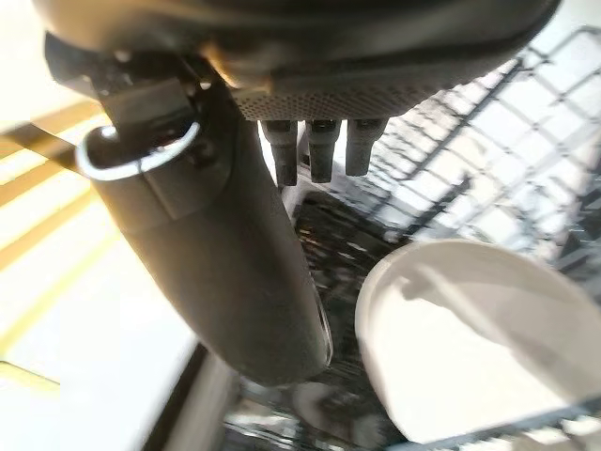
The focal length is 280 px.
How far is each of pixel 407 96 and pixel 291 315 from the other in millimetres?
62

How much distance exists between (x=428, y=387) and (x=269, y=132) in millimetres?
234

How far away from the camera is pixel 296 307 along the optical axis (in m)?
0.081

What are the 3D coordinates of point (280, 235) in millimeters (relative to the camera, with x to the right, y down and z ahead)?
(-5, 0, 70)

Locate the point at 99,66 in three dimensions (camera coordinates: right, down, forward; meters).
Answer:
(-0.031, -0.027, 0.044)

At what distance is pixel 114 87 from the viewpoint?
0.149ft

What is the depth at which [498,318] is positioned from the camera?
10.03 inches

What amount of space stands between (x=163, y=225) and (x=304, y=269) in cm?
4.2

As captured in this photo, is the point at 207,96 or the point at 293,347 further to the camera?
the point at 293,347

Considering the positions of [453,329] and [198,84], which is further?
[453,329]

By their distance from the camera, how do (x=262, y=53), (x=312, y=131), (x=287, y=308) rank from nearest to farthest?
(x=262, y=53) → (x=287, y=308) → (x=312, y=131)

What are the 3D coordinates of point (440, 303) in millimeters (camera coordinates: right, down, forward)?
(130, 61, 265)

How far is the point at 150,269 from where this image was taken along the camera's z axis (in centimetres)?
6.7

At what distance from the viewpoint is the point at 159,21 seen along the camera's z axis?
41 mm

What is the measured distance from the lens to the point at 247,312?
0.240ft

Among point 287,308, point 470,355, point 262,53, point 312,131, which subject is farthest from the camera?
point 470,355

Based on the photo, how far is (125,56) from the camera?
4.4 centimetres

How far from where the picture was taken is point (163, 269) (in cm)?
6.4

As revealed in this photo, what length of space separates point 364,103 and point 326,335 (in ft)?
0.253

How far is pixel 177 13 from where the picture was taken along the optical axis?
4.2 cm

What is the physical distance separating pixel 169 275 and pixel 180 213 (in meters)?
0.018
